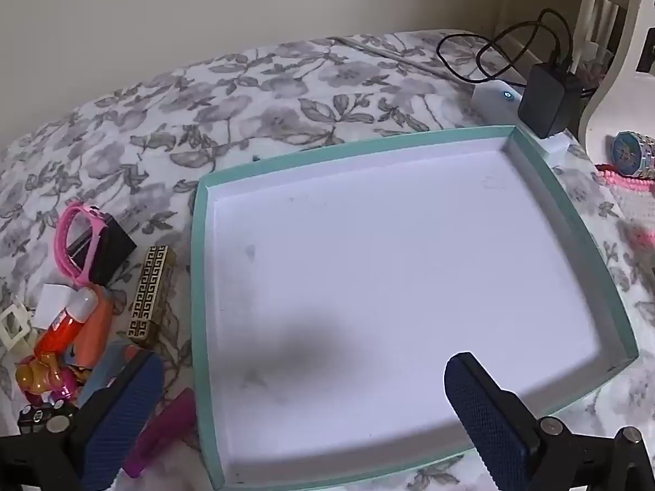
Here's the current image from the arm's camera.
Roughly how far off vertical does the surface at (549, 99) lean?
2°
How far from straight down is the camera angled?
32°
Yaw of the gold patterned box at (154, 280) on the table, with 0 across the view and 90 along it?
89°
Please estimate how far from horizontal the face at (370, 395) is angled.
0°
